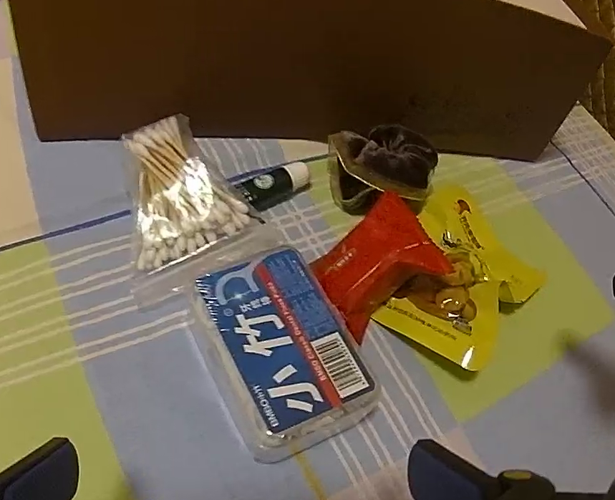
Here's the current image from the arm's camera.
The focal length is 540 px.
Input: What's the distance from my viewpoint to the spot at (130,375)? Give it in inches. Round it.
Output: 9 inches
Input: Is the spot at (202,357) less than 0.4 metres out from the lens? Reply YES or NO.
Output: YES
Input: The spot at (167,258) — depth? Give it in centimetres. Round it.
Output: 25 centimetres
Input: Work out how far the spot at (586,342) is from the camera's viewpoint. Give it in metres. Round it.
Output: 0.28 metres
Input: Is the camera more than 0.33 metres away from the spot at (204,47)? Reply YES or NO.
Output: NO
